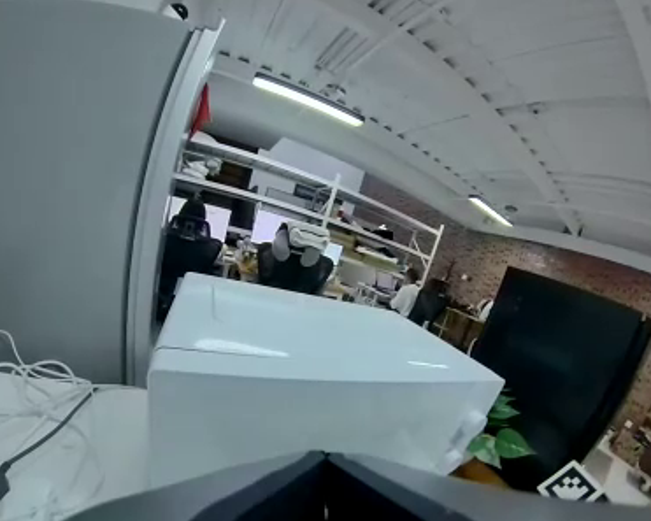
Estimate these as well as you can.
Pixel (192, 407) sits 15.3 centimetres from the camera.
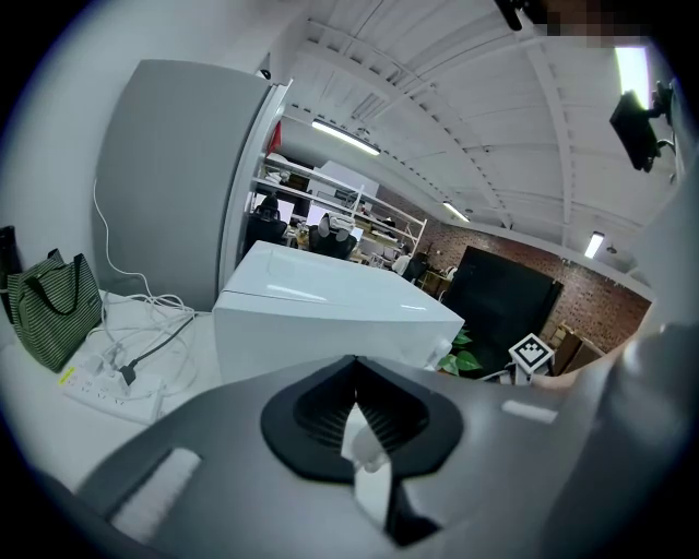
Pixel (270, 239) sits 170.8 centimetres from the camera.
